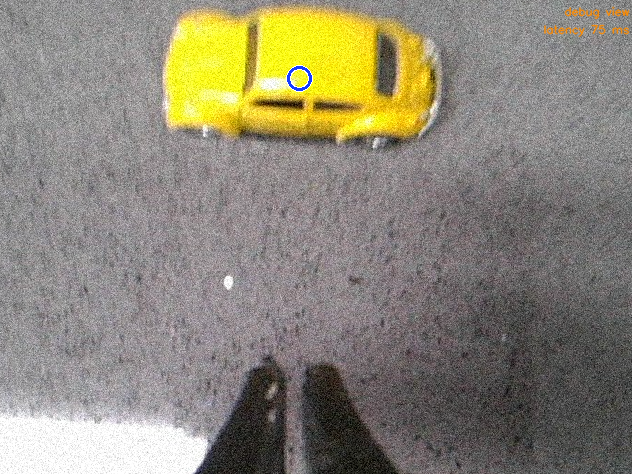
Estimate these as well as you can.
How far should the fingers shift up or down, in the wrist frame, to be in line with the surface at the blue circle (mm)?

up 36

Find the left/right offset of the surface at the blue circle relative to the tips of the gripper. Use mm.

right 7

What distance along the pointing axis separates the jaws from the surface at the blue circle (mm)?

151

